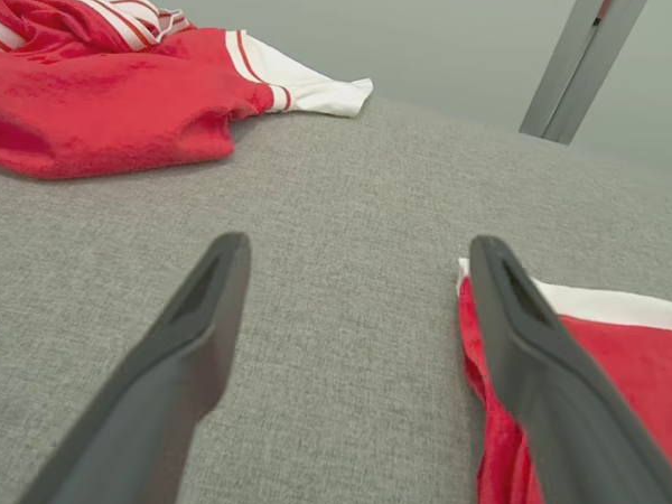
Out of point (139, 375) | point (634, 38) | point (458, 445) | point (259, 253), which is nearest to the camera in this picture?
point (139, 375)

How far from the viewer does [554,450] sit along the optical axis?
6.8cm

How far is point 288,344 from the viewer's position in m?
0.221

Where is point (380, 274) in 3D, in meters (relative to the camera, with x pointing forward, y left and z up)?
(0.259, -0.022, -0.010)

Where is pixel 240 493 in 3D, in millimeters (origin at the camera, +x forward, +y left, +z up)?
(178, 30, -77)

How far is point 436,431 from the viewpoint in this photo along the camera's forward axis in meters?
0.205

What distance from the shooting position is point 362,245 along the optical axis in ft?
0.895

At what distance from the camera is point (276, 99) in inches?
13.90

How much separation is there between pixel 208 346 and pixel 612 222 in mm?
321

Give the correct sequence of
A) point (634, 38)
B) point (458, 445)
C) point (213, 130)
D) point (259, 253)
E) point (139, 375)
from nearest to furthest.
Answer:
point (139, 375), point (458, 445), point (259, 253), point (213, 130), point (634, 38)

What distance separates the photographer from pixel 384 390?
0.701 ft

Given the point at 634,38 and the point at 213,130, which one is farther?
the point at 634,38

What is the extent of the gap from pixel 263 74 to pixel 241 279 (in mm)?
339

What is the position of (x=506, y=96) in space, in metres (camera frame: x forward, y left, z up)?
(0.711, -0.229, 0.208)

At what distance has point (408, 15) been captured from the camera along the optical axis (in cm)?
66.6

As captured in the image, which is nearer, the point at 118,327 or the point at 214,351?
the point at 214,351

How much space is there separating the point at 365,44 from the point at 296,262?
52.6 centimetres

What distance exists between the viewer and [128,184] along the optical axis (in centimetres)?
27.6

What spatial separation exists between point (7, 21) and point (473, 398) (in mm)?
323

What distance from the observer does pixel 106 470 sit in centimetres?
6.4

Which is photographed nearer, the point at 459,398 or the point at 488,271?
the point at 488,271

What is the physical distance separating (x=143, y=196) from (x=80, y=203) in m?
0.029

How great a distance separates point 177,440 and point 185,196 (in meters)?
0.216
